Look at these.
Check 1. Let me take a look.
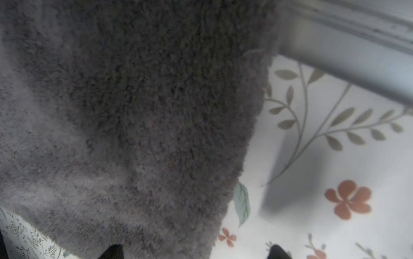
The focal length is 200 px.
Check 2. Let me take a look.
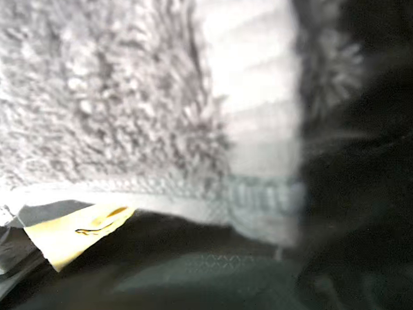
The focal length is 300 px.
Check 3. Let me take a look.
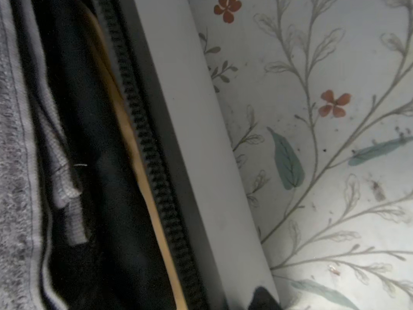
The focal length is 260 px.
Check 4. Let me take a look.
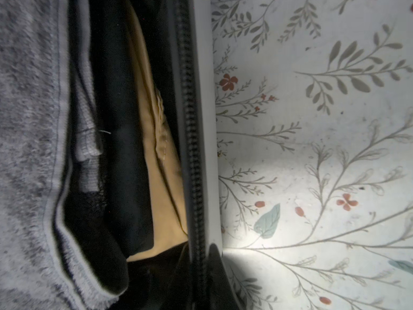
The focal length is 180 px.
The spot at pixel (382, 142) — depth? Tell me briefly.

12.8 cm, roughly.

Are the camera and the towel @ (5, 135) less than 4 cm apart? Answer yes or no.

No

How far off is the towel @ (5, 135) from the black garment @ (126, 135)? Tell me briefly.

Approximately 5.7 cm.

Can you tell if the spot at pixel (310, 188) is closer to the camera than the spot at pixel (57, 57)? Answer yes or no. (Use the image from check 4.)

No

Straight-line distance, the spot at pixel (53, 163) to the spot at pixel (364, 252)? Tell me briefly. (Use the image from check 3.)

~15.4 cm

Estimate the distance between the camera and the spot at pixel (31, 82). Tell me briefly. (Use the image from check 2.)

It's about 6.7 cm away.

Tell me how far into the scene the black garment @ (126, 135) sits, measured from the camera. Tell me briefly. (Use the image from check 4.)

About 11.4 cm.

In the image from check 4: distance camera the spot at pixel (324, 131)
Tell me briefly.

13.7 cm.

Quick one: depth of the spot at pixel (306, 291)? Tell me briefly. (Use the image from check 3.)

It's about 15.9 cm away.

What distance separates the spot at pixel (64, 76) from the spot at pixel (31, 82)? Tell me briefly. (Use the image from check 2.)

Close to 0.9 cm.

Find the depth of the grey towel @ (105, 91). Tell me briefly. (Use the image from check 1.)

That's 9.5 cm.

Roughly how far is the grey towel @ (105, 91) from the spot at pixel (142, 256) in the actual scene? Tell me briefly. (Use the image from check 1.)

Close to 9.4 cm.

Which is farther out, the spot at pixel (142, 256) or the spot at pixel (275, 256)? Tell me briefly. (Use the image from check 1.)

It's the spot at pixel (142, 256).

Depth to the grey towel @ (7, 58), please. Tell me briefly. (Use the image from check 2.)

6.9 cm.

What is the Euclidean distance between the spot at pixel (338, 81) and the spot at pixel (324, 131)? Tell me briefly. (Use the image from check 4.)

Best guess: 3.4 cm.

